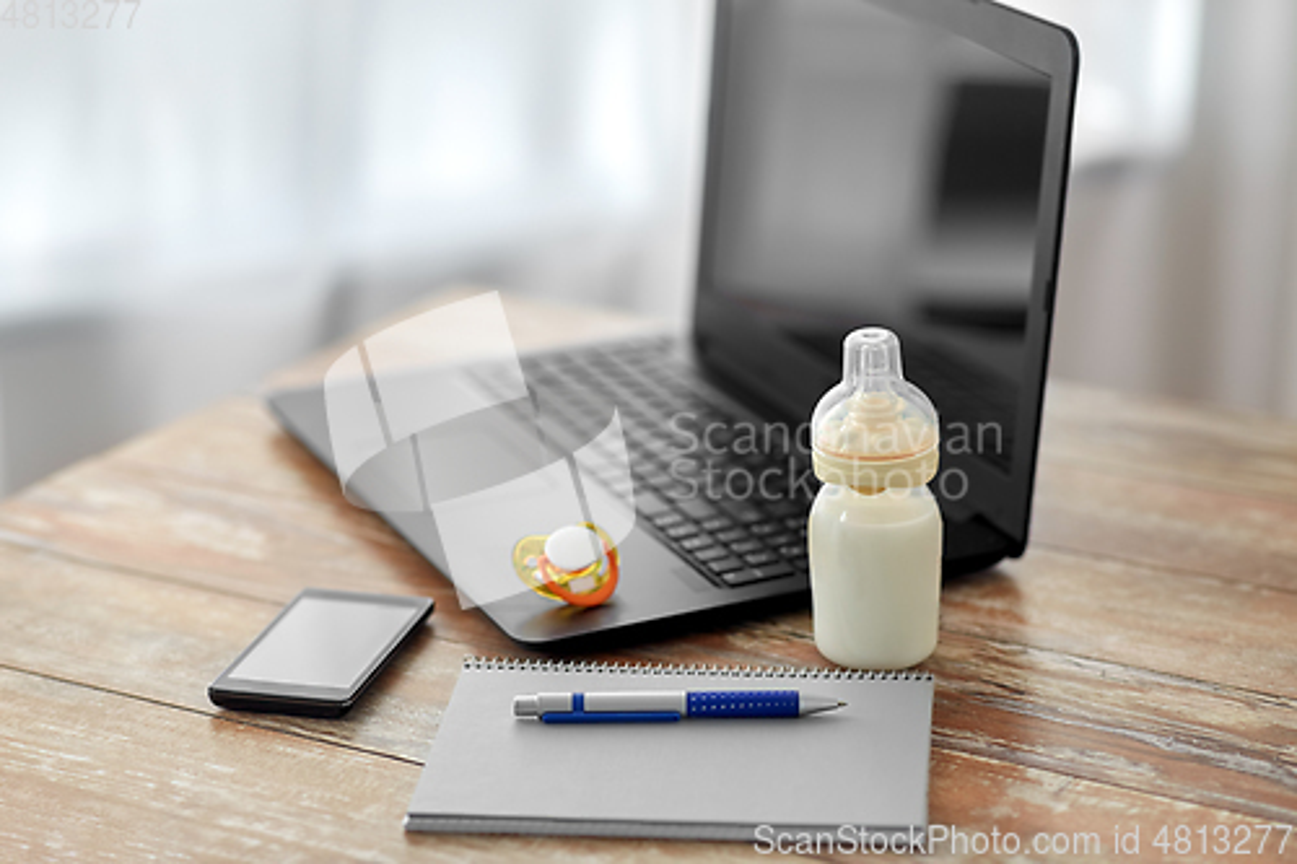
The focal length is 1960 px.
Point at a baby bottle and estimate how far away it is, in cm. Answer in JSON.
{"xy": [875, 512], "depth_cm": 86.2}
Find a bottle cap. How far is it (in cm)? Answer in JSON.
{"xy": [875, 421], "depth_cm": 84.7}
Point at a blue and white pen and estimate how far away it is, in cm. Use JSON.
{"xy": [667, 707], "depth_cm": 83.5}
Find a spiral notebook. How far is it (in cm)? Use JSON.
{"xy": [680, 756], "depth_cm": 81.2}
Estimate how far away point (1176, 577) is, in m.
0.99
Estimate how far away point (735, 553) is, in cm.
96.3
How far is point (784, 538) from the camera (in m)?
0.98
